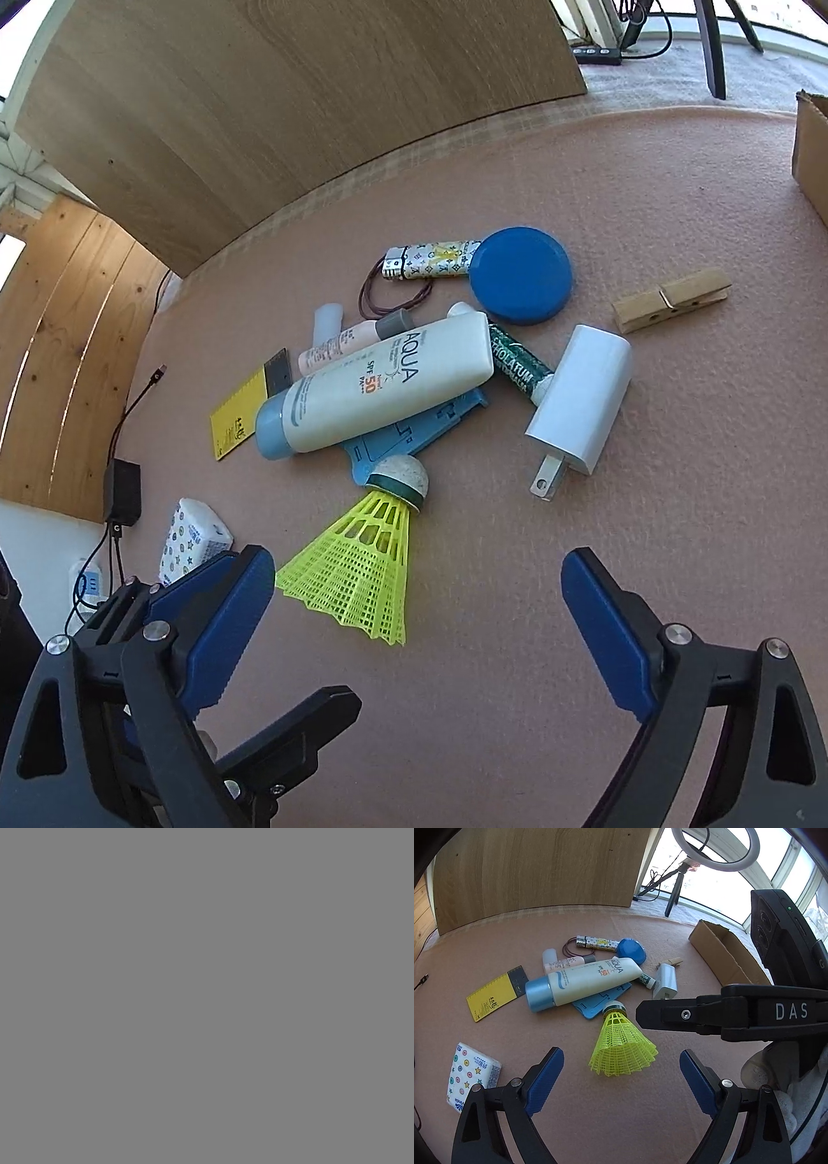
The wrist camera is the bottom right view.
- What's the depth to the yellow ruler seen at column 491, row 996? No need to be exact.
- Roughly 156 millimeters.
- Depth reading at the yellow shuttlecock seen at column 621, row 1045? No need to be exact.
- Roughly 118 millimeters.
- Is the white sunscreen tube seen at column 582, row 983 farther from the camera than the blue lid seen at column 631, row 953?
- No.
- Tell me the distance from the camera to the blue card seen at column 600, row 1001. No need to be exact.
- Roughly 192 millimeters.
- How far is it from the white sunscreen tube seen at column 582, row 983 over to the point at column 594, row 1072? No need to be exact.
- Roughly 96 millimeters.
